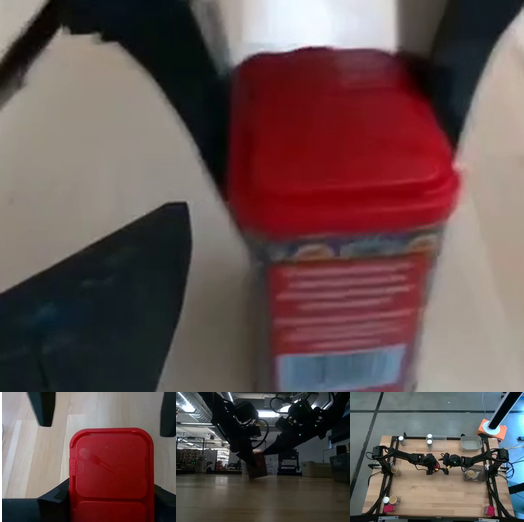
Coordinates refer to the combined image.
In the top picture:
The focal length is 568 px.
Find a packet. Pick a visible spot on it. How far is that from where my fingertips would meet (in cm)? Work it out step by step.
Where the fingertips would meet: pixel (366, 239), depth ≈ 10.9 cm
Packet: pixel (339, 235), depth ≈ 11.4 cm
Forward = object depth − fingertip depth = 11.4 − 10.9 = 0.5 cm
Right of the fingertips ≈ -0.5 cm
Down from the fingertips ≈ 0.0 cm
Straight-line distance = √(forward² + right² + down²) = √(0.5² + (-0.5)² + 0.0²) = 0.7 cm
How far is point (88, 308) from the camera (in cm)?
6.9
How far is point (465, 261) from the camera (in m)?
0.207
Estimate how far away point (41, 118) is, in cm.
23.5
